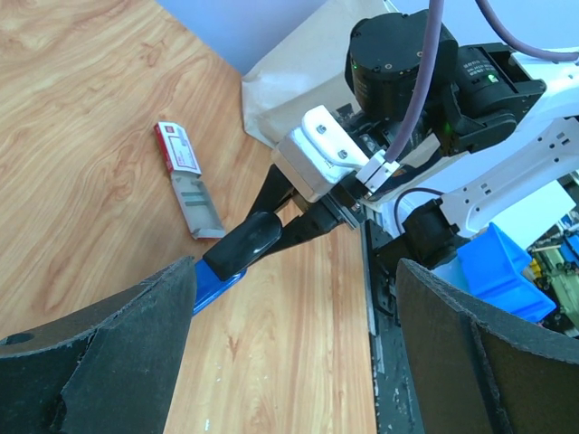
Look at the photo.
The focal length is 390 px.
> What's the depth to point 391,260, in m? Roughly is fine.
0.63 m
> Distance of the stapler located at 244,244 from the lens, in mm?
291 mm
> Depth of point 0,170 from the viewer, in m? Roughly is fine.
0.31 m
